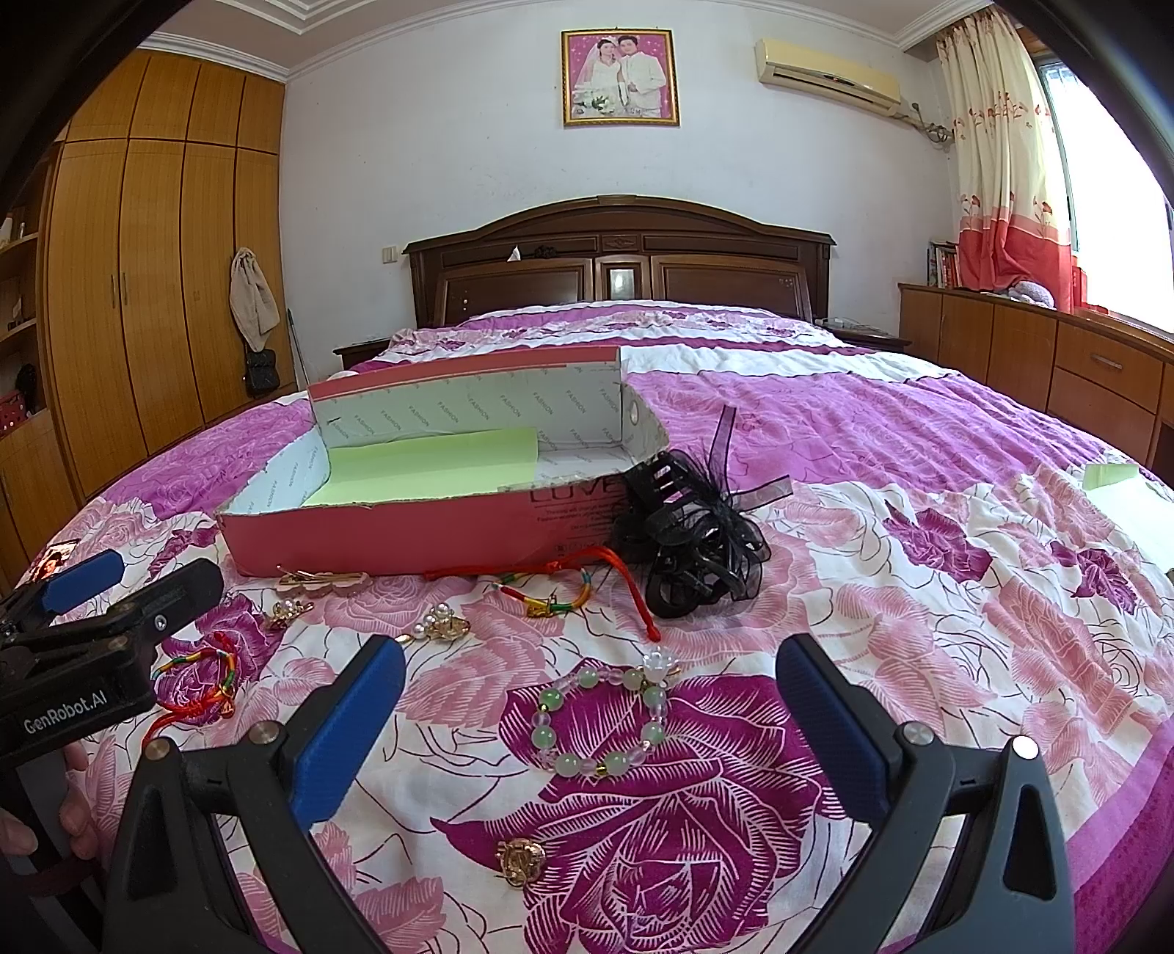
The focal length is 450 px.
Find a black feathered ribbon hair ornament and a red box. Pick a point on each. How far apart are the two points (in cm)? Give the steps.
Black feathered ribbon hair ornament: pixel (687, 525), depth ≈ 18.4 cm
Red box: pixel (596, 428), depth ≈ 36.5 cm
Difference across the image ≈ 8.1 cm
Depth difference = 36.5 − 18.4 = 18.1 cm
Total distance = √(difference across the image² + depth difference²) = √(8.1² + 18.1²) = 19.8 cm
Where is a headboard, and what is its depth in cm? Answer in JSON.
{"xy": [605, 246], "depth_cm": 182.1}
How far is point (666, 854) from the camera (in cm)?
9.6
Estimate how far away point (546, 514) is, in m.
0.22
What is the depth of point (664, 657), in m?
0.17
